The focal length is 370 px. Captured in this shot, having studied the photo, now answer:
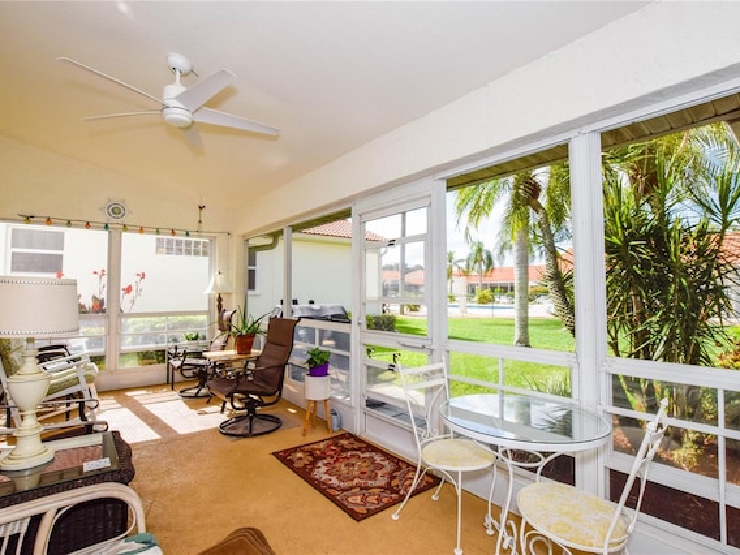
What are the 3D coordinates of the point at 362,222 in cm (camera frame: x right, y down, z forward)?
(-7, -56, 372)

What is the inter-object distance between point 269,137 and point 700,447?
3741 millimetres

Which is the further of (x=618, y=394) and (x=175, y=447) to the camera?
(x=175, y=447)

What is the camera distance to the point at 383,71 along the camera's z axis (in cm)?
240

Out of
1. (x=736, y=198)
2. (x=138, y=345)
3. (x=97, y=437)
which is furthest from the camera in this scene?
(x=138, y=345)

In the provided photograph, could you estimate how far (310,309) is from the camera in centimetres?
469

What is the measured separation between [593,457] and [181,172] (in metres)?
5.18

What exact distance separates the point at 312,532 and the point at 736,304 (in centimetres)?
245

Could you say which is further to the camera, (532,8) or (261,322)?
(261,322)

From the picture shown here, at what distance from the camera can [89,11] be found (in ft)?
7.17

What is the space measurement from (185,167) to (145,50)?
2.29 meters

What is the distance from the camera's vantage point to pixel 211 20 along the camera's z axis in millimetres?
2126

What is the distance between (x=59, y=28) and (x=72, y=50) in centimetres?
24

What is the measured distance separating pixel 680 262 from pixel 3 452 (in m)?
3.52

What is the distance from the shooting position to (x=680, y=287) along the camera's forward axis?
184 centimetres

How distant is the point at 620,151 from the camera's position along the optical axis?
2.06 metres

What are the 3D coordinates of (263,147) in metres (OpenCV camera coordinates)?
(-1.09, -1.32, 3.77)

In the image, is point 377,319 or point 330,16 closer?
point 330,16

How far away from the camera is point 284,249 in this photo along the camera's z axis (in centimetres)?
496

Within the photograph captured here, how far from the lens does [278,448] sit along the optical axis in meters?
3.24

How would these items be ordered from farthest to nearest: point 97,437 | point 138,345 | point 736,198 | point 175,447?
point 138,345
point 175,447
point 97,437
point 736,198

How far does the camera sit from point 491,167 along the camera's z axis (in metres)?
2.65

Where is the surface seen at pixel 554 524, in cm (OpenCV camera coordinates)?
(74, 99, 150)
